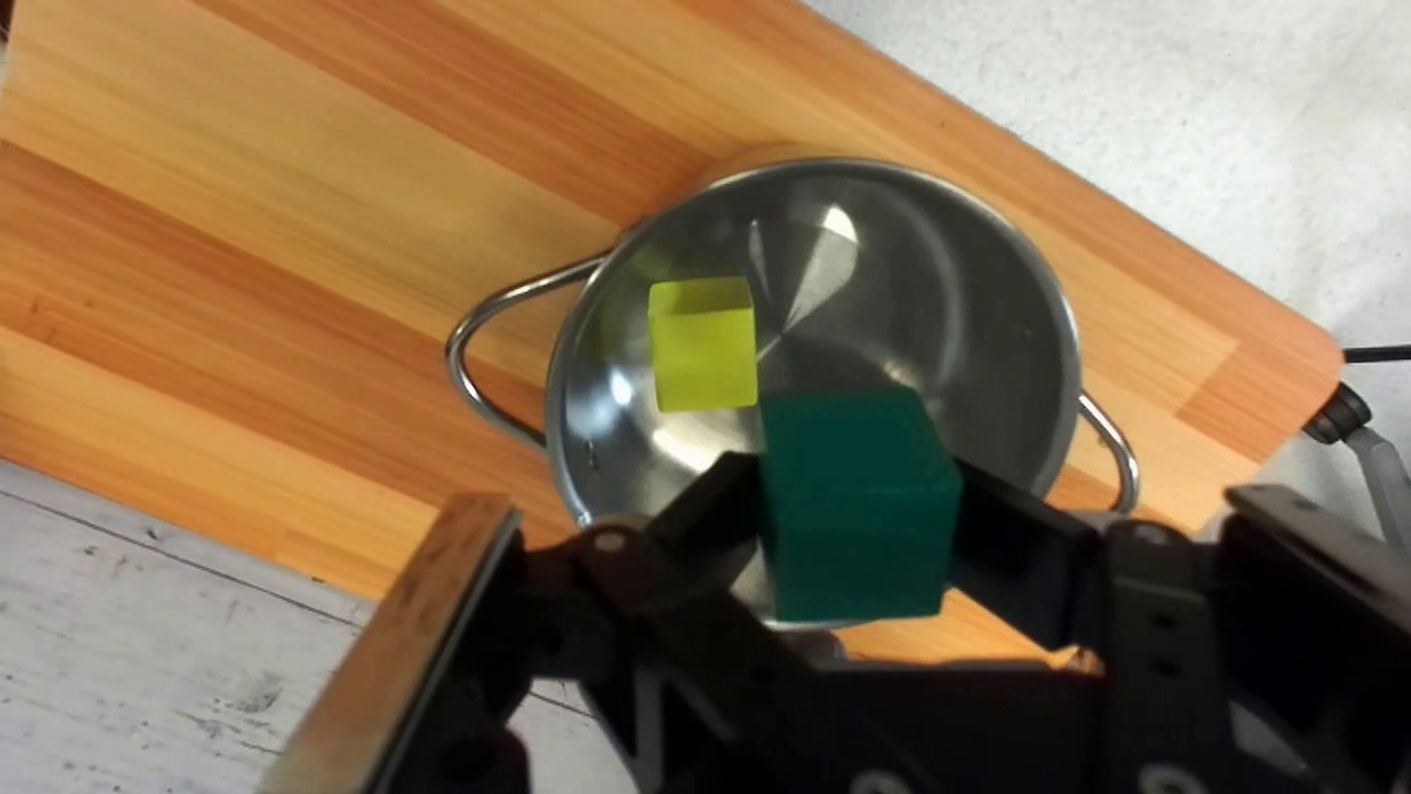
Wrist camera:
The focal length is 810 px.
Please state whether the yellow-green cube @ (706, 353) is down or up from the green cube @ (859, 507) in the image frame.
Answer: up
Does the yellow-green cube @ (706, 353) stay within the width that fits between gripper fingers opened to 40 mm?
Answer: yep
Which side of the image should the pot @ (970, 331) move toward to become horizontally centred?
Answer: left
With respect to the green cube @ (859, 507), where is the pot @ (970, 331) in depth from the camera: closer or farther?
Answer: farther
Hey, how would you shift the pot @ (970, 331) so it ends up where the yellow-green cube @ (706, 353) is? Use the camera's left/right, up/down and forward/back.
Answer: left 73 mm, then down 6 mm, then back 3 mm
